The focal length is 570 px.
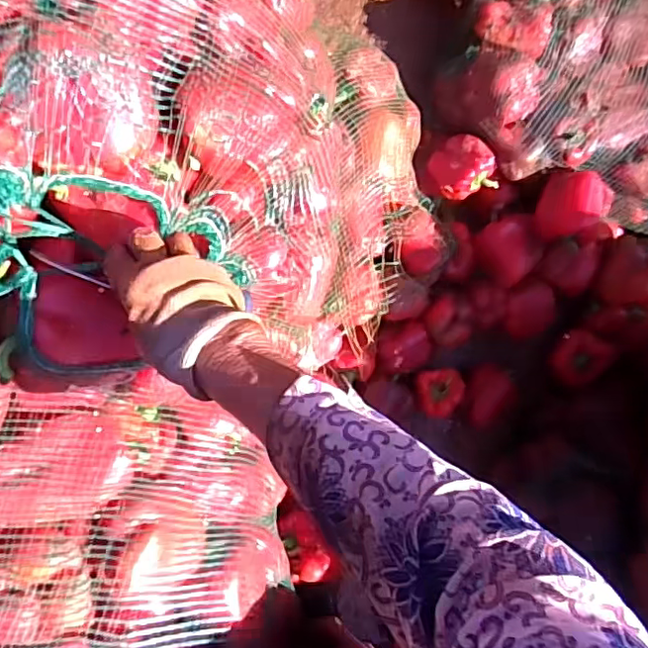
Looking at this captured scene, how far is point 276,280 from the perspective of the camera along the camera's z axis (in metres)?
0.521

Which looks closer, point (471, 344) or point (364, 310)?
point (364, 310)

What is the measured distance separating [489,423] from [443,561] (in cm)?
74.4

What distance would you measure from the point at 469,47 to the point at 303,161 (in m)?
0.587

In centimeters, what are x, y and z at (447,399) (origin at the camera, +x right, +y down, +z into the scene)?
(19.7, 11.8, 92.0)

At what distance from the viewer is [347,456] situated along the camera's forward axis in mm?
309

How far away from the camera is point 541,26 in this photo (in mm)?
891

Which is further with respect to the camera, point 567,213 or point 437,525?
point 567,213

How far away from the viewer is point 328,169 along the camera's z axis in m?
0.551

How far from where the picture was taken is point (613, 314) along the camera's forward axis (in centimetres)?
101.6

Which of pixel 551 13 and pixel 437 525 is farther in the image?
pixel 551 13

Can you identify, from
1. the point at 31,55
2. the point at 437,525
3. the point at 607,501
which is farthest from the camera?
the point at 607,501

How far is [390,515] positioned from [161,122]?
363 mm

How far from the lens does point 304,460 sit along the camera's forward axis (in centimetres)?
32.1

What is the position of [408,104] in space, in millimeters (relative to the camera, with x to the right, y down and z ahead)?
(133, -349, 900)

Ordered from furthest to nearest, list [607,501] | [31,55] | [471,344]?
[471,344], [607,501], [31,55]

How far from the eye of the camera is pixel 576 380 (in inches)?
38.63

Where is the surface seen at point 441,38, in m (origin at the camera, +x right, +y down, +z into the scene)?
(0.214, -0.521, 1.032)

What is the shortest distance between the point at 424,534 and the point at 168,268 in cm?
23.9

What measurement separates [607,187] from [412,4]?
0.485 metres

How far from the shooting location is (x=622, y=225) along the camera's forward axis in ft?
3.372

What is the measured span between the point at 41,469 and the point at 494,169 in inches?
30.79

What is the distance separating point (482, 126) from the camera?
916mm
